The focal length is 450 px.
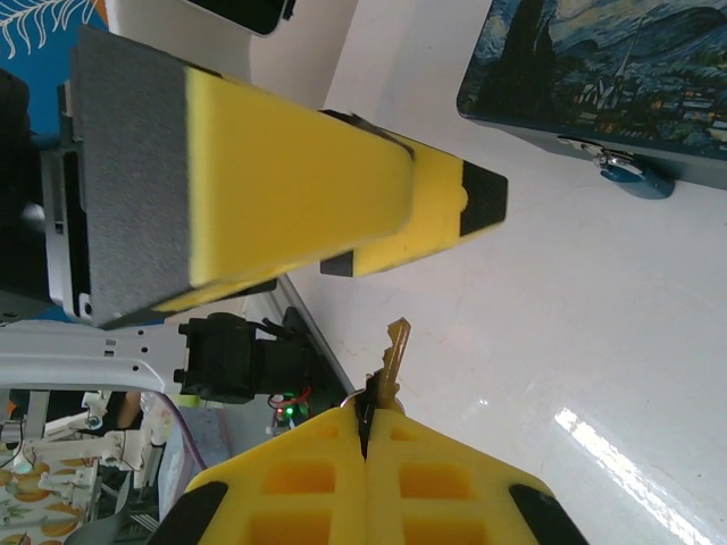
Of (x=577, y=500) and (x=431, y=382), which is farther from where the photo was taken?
(x=431, y=382)

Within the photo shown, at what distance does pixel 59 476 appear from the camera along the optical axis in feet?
8.62

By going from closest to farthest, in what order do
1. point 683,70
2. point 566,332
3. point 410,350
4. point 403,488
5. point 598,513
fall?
point 403,488
point 683,70
point 598,513
point 566,332
point 410,350

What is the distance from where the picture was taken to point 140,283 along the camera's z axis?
0.266 feet

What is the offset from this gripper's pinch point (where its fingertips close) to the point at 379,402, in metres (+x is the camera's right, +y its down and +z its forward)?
(0.002, -0.007, -0.002)

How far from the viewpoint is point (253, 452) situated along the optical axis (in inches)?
2.84

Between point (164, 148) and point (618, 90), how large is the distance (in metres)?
0.17

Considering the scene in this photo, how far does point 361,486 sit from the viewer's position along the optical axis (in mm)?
63

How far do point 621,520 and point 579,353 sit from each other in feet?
0.27

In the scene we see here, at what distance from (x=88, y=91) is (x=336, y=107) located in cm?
55.6

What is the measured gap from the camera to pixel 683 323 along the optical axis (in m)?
0.21

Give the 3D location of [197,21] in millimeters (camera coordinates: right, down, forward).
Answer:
(-52, -79, 139)

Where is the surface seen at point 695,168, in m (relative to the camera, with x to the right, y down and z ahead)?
(0.133, -0.041, 0.176)

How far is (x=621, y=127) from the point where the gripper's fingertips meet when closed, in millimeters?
154

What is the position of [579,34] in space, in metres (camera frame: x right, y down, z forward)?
(0.096, -0.104, 0.193)

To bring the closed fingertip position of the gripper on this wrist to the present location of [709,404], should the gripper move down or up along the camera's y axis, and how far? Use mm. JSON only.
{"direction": "down", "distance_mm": 24}

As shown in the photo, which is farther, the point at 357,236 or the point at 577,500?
the point at 577,500

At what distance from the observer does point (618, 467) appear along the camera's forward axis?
0.723ft

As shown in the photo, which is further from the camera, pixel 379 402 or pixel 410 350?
pixel 410 350

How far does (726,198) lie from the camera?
0.20 metres

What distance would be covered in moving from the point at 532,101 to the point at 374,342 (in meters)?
0.27

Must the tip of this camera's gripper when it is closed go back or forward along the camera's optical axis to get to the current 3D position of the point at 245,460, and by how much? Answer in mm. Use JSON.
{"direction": "back", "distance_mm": 24}

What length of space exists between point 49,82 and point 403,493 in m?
0.70

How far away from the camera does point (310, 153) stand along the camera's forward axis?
7.5cm

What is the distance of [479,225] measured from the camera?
14.0cm

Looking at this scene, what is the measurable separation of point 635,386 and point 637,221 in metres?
0.09

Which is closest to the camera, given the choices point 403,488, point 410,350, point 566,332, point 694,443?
point 403,488
